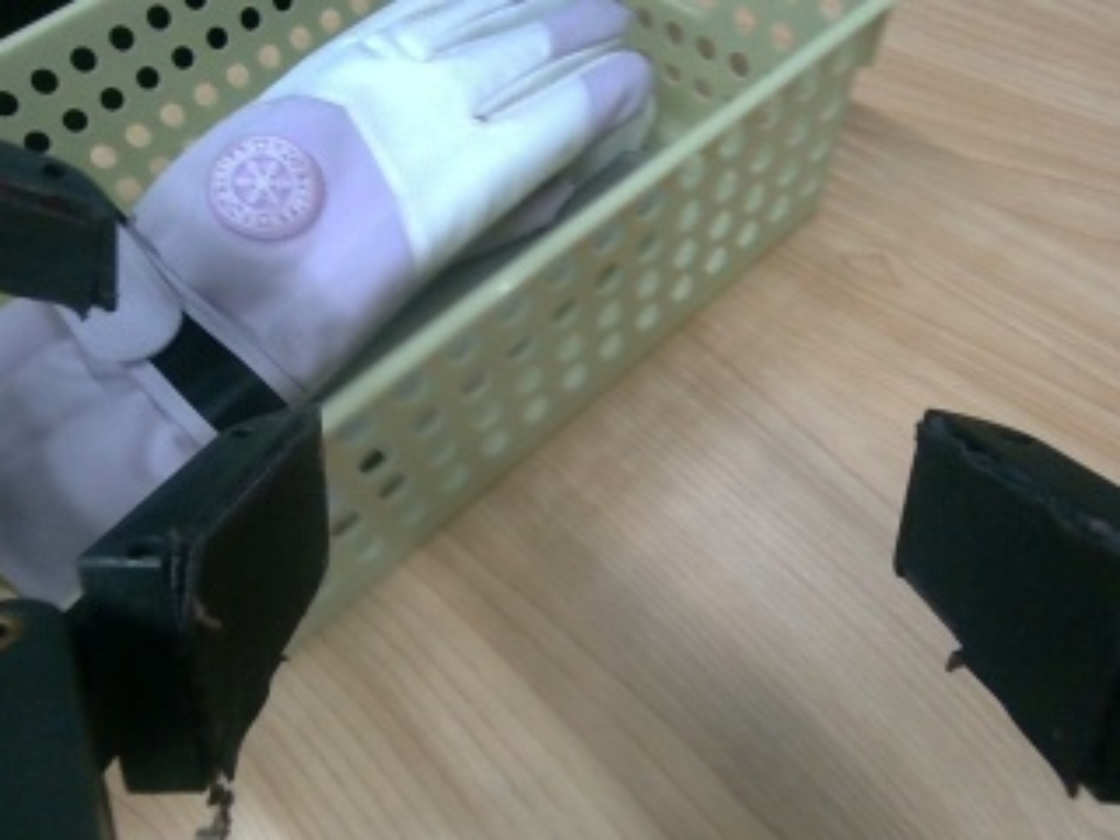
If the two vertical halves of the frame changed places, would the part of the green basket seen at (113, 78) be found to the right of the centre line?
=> yes
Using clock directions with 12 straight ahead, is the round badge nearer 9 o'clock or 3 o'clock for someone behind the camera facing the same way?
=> 9 o'clock
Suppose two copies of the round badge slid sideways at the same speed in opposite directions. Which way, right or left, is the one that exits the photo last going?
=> right
